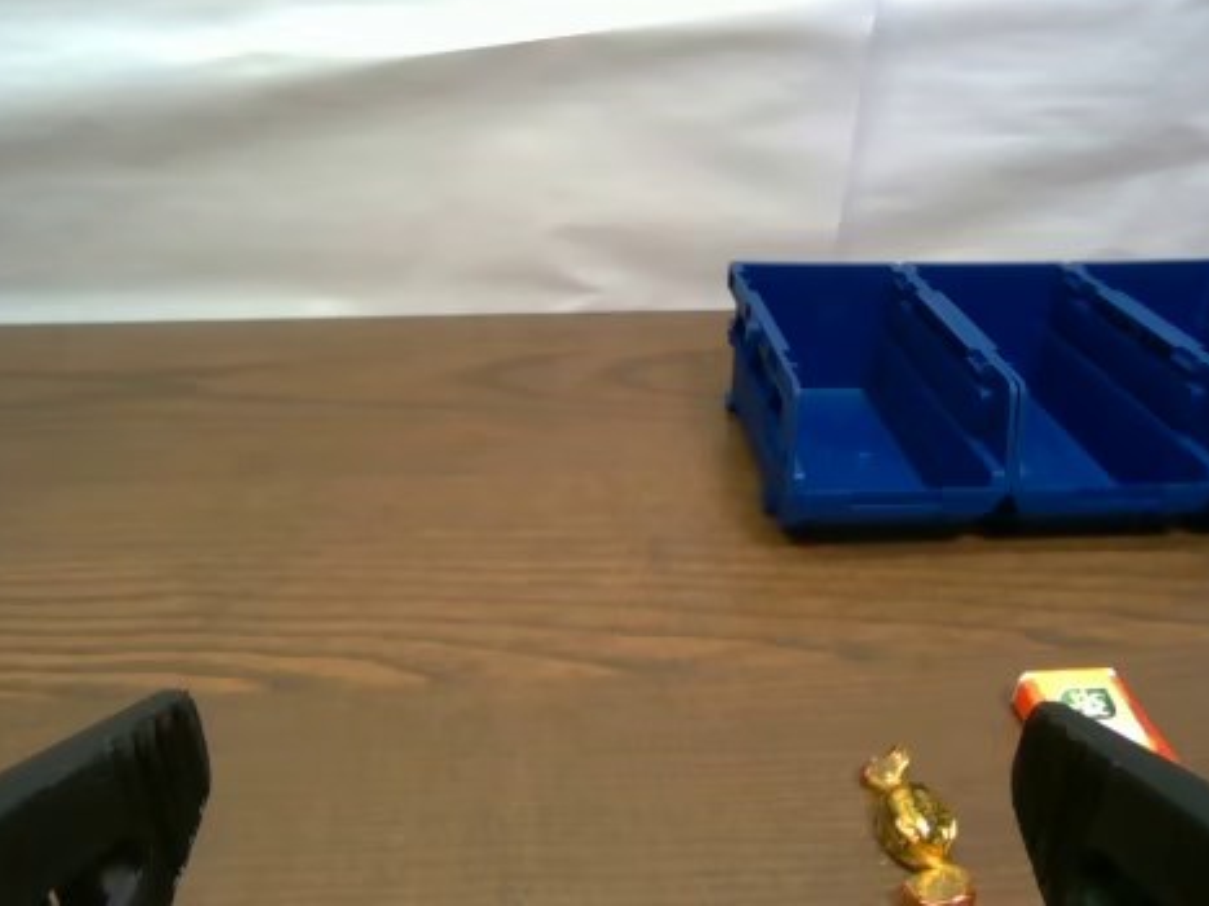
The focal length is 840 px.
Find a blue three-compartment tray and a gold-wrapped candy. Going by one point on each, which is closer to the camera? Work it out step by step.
Blue three-compartment tray: at (1096, 389), depth ~ 44.4 cm
Gold-wrapped candy: at (912, 814), depth ~ 26.0 cm
Depths: 26.0 < 44.4
Closer to the camera: gold-wrapped candy
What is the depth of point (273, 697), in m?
0.312
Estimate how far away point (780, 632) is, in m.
0.342
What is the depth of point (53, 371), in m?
0.533
